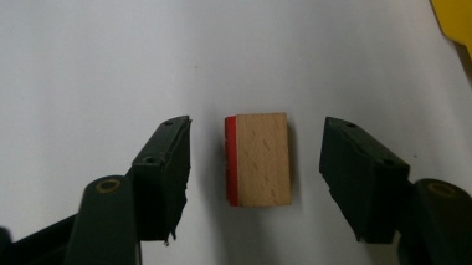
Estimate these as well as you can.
- Could you tell me the width of the small wooden block seen at (258, 159)?
- 2.4 centimeters
- Work out how far the small wooden block seen at (258, 159) is from the camera's viewpoint.
A) 48.4 centimeters
B) 103.7 centimeters
C) 10.5 centimeters
D) 22.6 centimeters
- C) 10.5 centimeters
- From the image, estimate how long the small wooden block seen at (258, 159) really is.
A) 0.9 centimeters
B) 3.6 centimeters
C) 1.8 centimeters
D) 7.1 centimeters
- B) 3.6 centimeters
